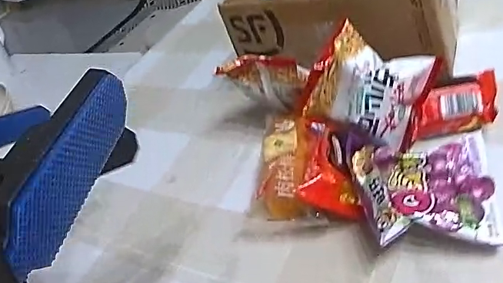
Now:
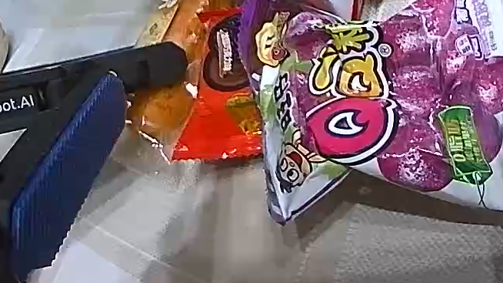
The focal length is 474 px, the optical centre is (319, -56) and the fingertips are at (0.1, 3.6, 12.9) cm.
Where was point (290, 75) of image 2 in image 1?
[381, 178]
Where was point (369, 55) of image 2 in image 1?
[419, 171]
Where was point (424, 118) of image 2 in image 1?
[448, 200]
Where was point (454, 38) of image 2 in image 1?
[461, 166]
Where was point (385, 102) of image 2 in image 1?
[428, 192]
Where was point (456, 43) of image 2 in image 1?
[461, 168]
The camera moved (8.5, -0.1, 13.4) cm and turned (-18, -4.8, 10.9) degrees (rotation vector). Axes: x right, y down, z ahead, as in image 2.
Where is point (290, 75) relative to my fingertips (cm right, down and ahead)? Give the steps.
Match in image 1: (381, 178)
Lens distortion: too large to triangulate
Depth ≈ 14.3 cm
Right of the camera ≈ -0.9 cm
Down from the camera ≈ 4.1 cm
Offset = (right, down, depth) - fingertips = (-0.9, 4.1, 14.3) - (0.1, 3.6, 12.9) = (-1.0, 0.5, 1.4) cm
Is that point where the fingertips would close? maybe
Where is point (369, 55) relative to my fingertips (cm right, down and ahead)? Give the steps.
Match in image 1: (419, 171)
Lens distortion: too large to triangulate
Depth ≈ 13.8 cm
Right of the camera = (x - centre x) · depth / focal length = (369 - 319) · 13.8 / 474 = 1.5 cm
Down from the camera = (y - centre y) · depth / focal length = (55 - (-56)) · 13.8 / 474 = 3.2 cm
Offset = (right, down, depth) - fingertips = (1.5, 3.2, 13.8) - (0.1, 3.6, 12.9) = (1.4, -0.4, 0.9) cm
Is that point where the fingertips would close? maybe
